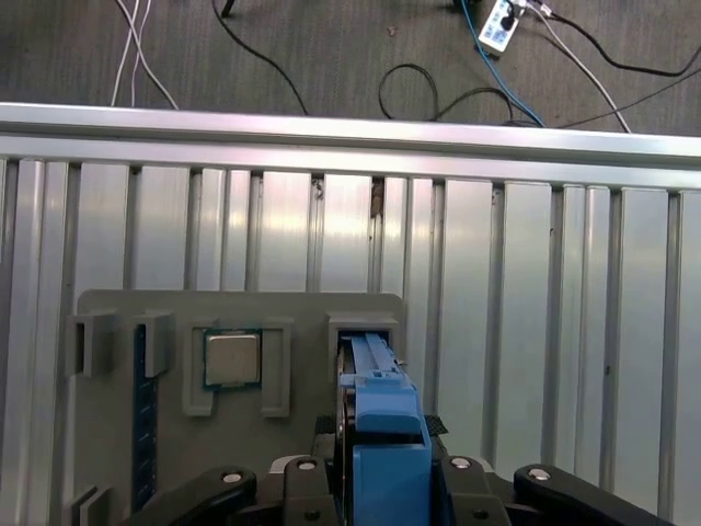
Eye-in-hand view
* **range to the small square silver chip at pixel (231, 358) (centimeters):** 26.4
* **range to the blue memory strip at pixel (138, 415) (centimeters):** 25.2
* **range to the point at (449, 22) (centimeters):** 114.5
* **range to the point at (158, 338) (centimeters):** 25.8
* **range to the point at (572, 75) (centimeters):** 115.6
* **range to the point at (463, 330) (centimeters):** 28.6
